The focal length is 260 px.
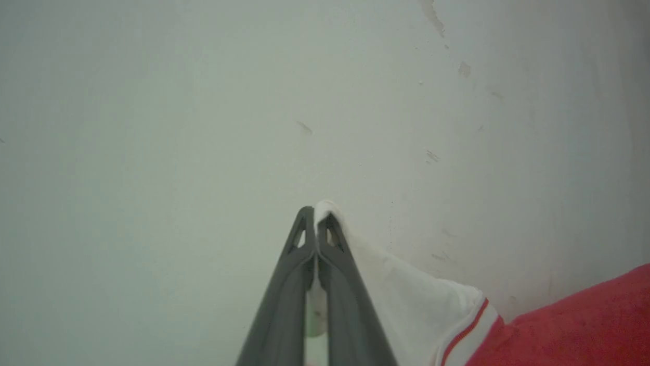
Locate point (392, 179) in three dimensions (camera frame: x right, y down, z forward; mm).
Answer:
(59, -3, 226)

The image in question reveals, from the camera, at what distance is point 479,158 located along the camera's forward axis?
9.78 inches

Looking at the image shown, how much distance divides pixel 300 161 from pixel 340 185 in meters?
0.039

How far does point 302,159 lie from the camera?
0.687 feet

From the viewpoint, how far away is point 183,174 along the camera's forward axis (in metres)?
0.190

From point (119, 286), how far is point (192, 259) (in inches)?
1.96

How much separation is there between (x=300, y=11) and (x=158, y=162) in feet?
0.617

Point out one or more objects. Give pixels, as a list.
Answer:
- white sleeve (408, 293)

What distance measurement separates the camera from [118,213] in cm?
17.9

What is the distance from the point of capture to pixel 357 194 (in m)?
0.217

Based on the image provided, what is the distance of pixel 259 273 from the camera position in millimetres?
193

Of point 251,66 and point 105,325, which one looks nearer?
point 105,325

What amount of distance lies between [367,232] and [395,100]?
123mm

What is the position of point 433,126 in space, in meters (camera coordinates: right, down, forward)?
(0.102, -0.053, 0.240)

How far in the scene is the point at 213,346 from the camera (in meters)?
0.180

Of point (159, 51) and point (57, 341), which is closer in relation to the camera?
point (57, 341)

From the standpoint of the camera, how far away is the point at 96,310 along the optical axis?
167mm

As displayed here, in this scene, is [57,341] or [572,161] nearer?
[57,341]
